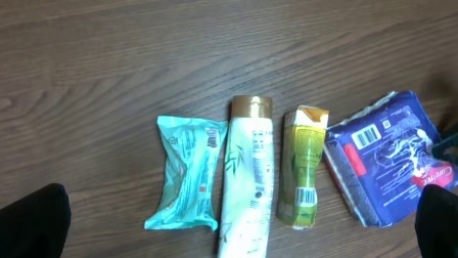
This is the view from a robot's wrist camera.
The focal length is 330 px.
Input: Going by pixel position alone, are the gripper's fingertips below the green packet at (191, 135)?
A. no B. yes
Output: B
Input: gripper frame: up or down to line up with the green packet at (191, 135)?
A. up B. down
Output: B
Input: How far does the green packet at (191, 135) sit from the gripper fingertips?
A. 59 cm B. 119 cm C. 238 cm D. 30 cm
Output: D
